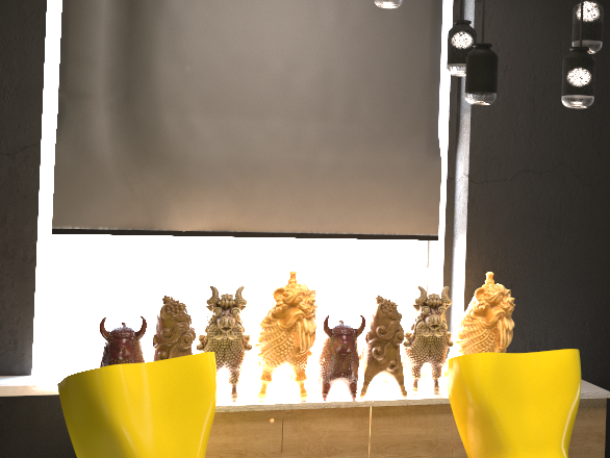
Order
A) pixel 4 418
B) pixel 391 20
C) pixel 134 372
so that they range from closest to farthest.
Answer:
pixel 134 372 → pixel 4 418 → pixel 391 20

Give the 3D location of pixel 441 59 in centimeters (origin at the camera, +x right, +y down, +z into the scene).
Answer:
(83, -103, 553)

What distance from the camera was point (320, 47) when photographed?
5209mm

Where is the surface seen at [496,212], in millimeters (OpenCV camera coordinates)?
(1106, -93, 5276)

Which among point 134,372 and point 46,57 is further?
point 46,57

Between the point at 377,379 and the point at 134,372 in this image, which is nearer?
the point at 134,372

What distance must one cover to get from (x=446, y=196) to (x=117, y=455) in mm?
2578

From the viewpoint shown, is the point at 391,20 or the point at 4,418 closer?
the point at 4,418

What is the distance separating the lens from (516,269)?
5.33 m

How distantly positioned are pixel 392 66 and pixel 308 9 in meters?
0.59

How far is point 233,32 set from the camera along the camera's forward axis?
5.09 metres

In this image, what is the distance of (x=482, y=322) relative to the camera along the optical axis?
479 cm

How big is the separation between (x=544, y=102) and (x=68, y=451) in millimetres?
3279

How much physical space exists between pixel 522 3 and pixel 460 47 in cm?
167

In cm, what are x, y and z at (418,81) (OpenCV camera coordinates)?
(67, -87, 535)

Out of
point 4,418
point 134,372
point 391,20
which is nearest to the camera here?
point 134,372

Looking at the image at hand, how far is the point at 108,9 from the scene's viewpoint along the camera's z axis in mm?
4946

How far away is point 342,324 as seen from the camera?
4.68m

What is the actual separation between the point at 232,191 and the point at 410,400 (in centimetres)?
149

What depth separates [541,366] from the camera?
4.26m

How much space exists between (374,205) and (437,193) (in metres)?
0.40

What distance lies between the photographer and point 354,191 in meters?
5.30

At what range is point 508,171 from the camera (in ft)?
17.3
